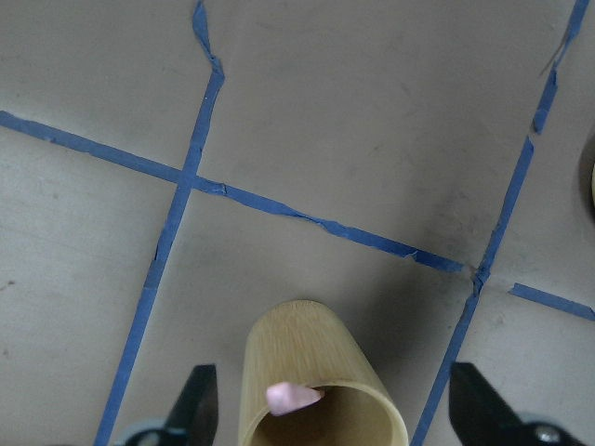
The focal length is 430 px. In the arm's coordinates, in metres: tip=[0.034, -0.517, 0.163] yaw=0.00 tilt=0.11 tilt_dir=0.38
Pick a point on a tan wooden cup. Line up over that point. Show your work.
Tan wooden cup: at (298, 344)
Where the gripper would land: (294, 289)
Error right in the image ~ -0.005 m
Error up in the image ~ -0.014 m
Image right, in the arm's axes = (cos(yaw), sin(yaw)) = (cos(0.00), sin(0.00)) = (1.000, 0.000)
Image up, in the arm's axes = (-sin(yaw), cos(yaw)) = (0.000, 1.000)
Move = error right * image right + error up * image up = -0.005 * (1.000, 0.000) + (-0.014) * (0.000, 1.000) = (-0.005, -0.014) m
Goal = tip + move = (0.034, -0.517) + (-0.005, -0.014) = (0.029, -0.531) m
Length of the move = sqrt((-0.005)**2 + (-0.014)**2) = 0.015 m
Lined up already (within 0.02 m)? 0.015 < 0.02, so yes
